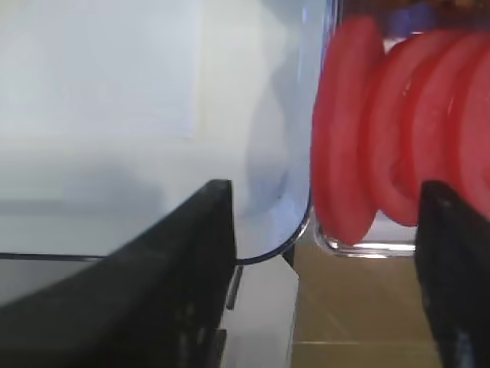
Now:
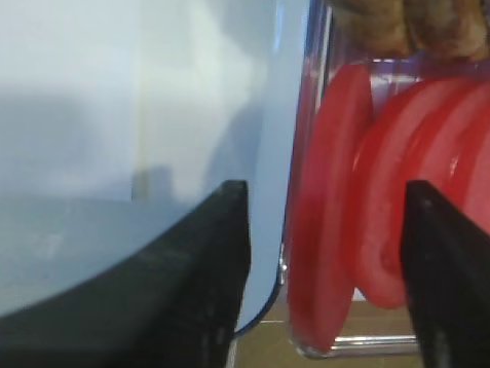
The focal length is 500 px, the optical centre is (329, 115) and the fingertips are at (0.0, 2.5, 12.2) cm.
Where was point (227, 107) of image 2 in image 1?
[269, 63]
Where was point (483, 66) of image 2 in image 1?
[476, 18]
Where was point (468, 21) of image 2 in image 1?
out of view
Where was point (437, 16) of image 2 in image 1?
out of view
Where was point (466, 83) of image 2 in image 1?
[461, 34]
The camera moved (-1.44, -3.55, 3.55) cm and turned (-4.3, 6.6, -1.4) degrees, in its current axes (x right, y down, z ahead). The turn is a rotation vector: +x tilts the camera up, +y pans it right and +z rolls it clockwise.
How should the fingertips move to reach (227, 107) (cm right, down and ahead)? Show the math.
In image 1: (269, 63)
Lens distortion: small
With the camera's turn undone = (269, 63) rotated by (4.3, -6.6, 1.4) degrees = (210, 21)
Parallax in y = 21 - 107 = -86 px
Pixels from centre = 21 - 115 = -94 px
Depth = (focal length × move down - pixels from centre × move ahead) / parallax = (500 × (-3.55) - (-94) × 3.55) / (-86) = (-1775 - (-333.7)) / (-86) = -1441.3 / (-86) = 16.8 cm
Right of the camera = (x - centre x) × depth / focal length = (227 - 329) × 16.8 / 500 = -3.4 cm
Down from the camera = (y - centre y) × depth / focal length = (107 - 115) × 16.8 / 500 = -0.3 cm
Offset = (right, down, depth) - fingertips = (-3.4, -0.3, 16.8) - (0.0, 2.5, 12.2) = (-3.4, -2.8, 4.6) cm
Between the fingers? no
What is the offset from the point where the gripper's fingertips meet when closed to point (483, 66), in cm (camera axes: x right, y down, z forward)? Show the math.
In image 1: (476, 18)
Lens distortion: small
With the camera's turn undone = (476, 18) rotated by (4.3, -6.6, 1.4) degrees = (420, -16)
Parallax in y = -16 - 66 = -82 px
Pixels from centre = -16 - 115 = -131 px
Depth = (focal length × move down - pixels from centre × move ahead) / parallax = (500 × (-3.55) - (-131) × 3.55) / (-82) = (-1775 - (-465.05)) / (-82) = -1309.95 / (-82) = 16.0 cm
Right of the camera = (x - centre x) × depth / focal length = (483 - 329) × 16.0 / 500 = 4.9 cm
Down from the camera = (y - centre y) × depth / focal length = (66 - 115) × 16.0 / 500 = -1.6 cm
Offset = (right, down, depth) - fingertips = (4.9, -1.6, 16.0) - (0.0, 2.5, 12.2) = (4.9, -4.1, 3.8) cm
Between the fingers? no
